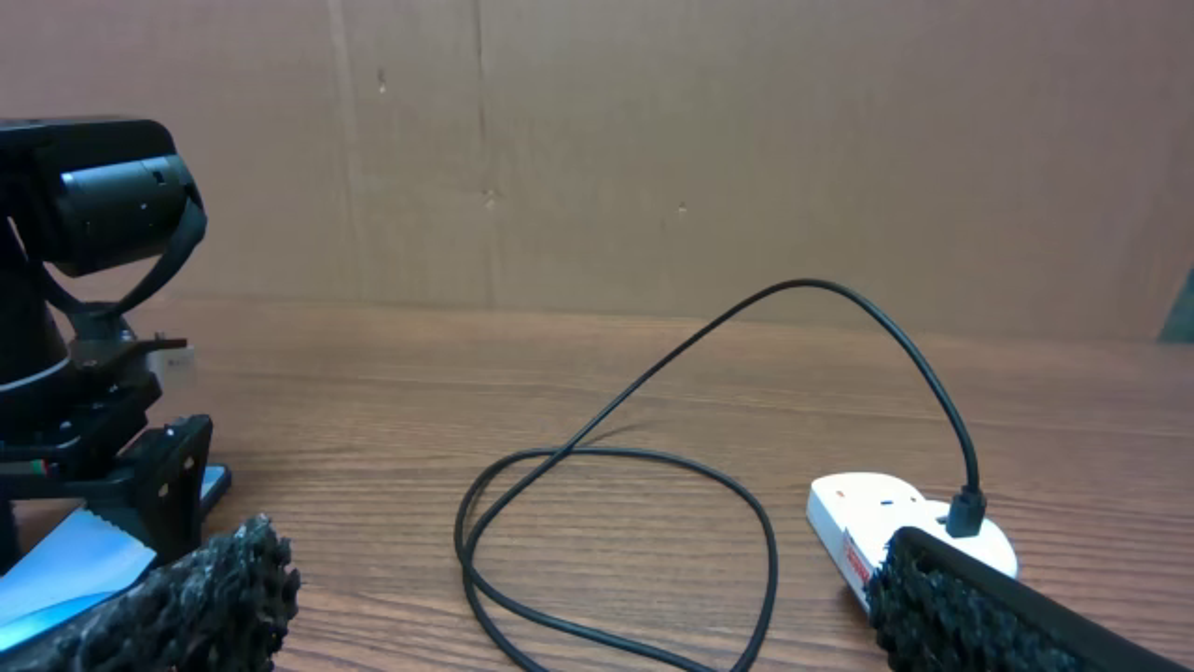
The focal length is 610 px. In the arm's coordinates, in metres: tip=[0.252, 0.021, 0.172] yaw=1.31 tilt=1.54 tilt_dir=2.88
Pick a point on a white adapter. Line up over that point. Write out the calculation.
White adapter: at (864, 504)
Going straight down, the gripper lands: below the picture
Gap right in the picture ≈ 0.148 m
Gap up in the picture ≈ 0.185 m
Picture right, in the arm's axes = (cos(yaw), sin(yaw)) = (cos(1.31), sin(1.31)) = (0.258, 0.966)
Picture up, in the arm's axes = (-sin(yaw), cos(yaw)) = (-0.966, 0.258)
Move = gap right × picture right + gap up × picture up = 0.148 × (0.258, 0.966) + 0.185 × (-0.966, 0.258) = (-0.141, 0.191) m
Target = tip + move = (0.252, 0.021) + (-0.141, 0.191) = (0.111, 0.212) m
Distance to move = √((-0.141)² + 0.191²) = 0.237 m
Lined up before moving (within 0.02 m)? 0.237 ≥ 0.02, so no
